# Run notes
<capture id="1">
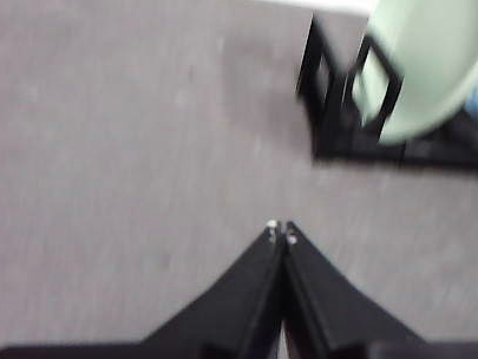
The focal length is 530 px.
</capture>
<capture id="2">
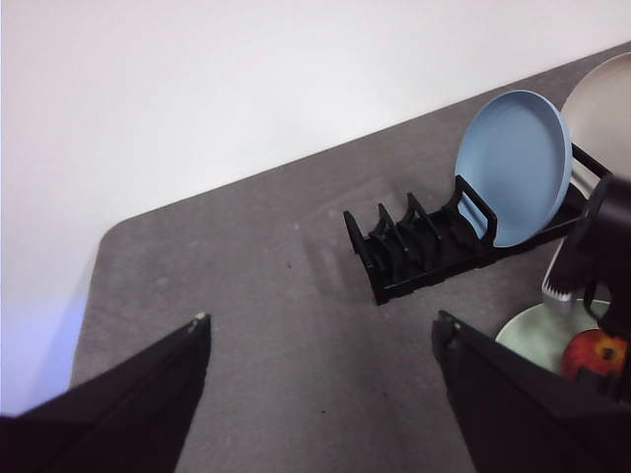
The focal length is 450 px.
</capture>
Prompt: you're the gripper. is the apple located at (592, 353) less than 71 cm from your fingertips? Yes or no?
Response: yes

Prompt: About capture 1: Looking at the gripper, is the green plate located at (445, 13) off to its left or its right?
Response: right

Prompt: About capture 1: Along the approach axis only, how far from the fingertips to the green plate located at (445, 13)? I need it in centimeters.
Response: 35.8

